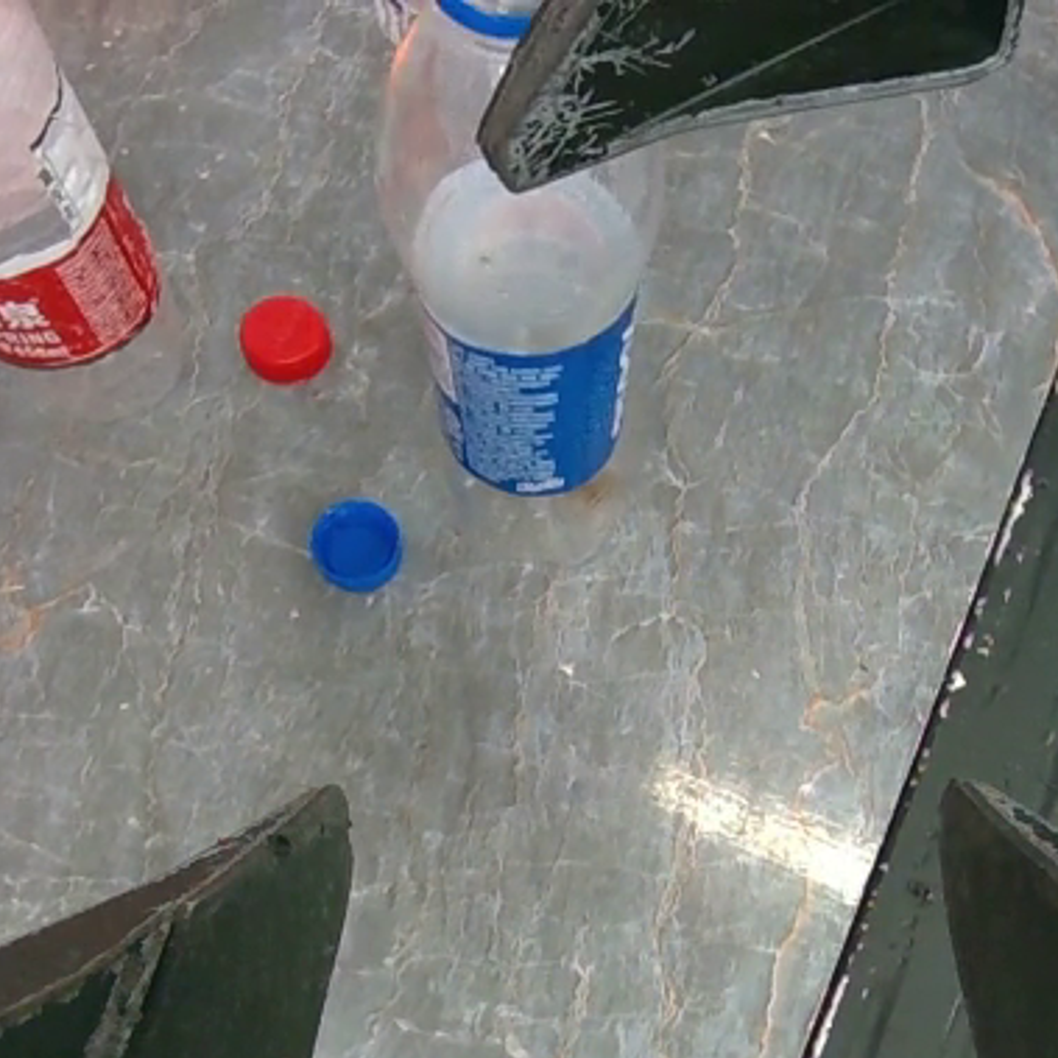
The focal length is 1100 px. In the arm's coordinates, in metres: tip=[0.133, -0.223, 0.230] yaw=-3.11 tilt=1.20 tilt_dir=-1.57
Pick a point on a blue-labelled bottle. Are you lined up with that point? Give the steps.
Blue-labelled bottle: at (526, 280)
Spot straight below the gripper: (599, 955)
Error right in the picture ≈ -0.024 m
Error up in the picture ≈ 0.134 m
Picture right, in the arm's axes = (cos(yaw), sin(yaw)) = (cos(-3.11), sin(-3.11)) = (-1.000, -0.032)
Picture up, in the arm's axes = (-sin(yaw), cos(yaw)) = (0.032, -1.000)
Move = error right × picture right + error up × picture up = -0.024 × (-1.000, -0.032) + 0.134 × (0.032, -1.000) = (0.028, -0.133) m
Target = tip + move = (0.133, -0.223) + (0.028, -0.133) = (0.161, -0.356) m
Length of the move = √(0.028² + (-0.133)²) = 0.136 m
Lined up (within 0.02 m)? 0.136 ≥ 0.02, so no
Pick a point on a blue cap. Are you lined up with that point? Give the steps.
Blue cap: at (353, 542)
Spot straight below the gripper: (599, 955)
Error right in the picture ≈ -0.090 m
Error up in the picture ≈ 0.139 m
Picture right, in the arm's axes = (cos(yaw), sin(yaw)) = (cos(-3.11), sin(-3.11)) = (-1.000, -0.032)
Picture up, in the arm's axes = (-sin(yaw), cos(yaw)) = (0.032, -1.000)
Move = error right × picture right + error up × picture up = -0.090 × (-1.000, -0.032) + 0.139 × (0.032, -1.000) = (0.094, -0.136) m
Target = tip + move = (0.133, -0.223) + (0.094, -0.136) = (0.227, -0.359) m
Length of the move = √(0.094² + (-0.136)²) = 0.165 m
Lined up (within 0.02 m)? 0.165 ≥ 0.02, so no
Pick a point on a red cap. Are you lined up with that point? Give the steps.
Red cap: at (286, 336)
Spot straight below the gripper: (599, 955)
Error right in the picture ≈ -0.119 m
Error up in the picture ≈ 0.218 m
Picture right, in the arm's axes = (cos(yaw), sin(yaw)) = (cos(-3.11), sin(-3.11)) = (-1.000, -0.032)
Picture up, in the arm's axes = (-sin(yaw), cos(yaw)) = (0.032, -1.000)
Move = error right × picture right + error up × picture up = -0.119 × (-1.000, -0.032) + 0.218 × (0.032, -1.000) = (0.126, -0.214) m
Target = tip + move = (0.133, -0.223) + (0.126, -0.214) = (0.259, -0.437) m
Length of the move = √(0.126² + (-0.214)²) = 0.248 m
Lined up (within 0.02 m)? 0.248 ≥ 0.02, so no
